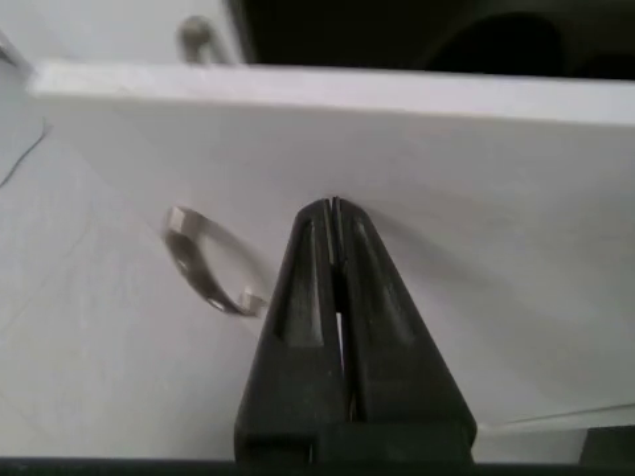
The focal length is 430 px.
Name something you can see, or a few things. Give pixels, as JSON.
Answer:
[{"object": "metal handle", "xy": [204, 265]}]

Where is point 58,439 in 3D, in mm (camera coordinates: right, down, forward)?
(-563, 440, 926)

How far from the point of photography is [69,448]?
90.3 cm

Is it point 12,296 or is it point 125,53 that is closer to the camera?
point 125,53

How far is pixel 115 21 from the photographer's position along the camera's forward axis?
0.844 feet

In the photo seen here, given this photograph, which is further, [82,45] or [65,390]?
[65,390]

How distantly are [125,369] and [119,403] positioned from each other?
73 mm

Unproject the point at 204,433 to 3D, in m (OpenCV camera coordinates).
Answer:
(-0.237, 0.408, 0.903)

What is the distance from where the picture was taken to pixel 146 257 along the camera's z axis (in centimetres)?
107.8

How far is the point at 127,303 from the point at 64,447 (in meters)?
0.329

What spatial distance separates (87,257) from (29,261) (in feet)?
0.553

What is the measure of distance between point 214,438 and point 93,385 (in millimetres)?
312

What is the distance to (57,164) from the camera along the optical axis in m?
1.233

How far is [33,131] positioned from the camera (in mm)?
1296

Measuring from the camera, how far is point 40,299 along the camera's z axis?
3.503ft

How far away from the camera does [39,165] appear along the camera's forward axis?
4.072 feet

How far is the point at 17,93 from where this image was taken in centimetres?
136.4
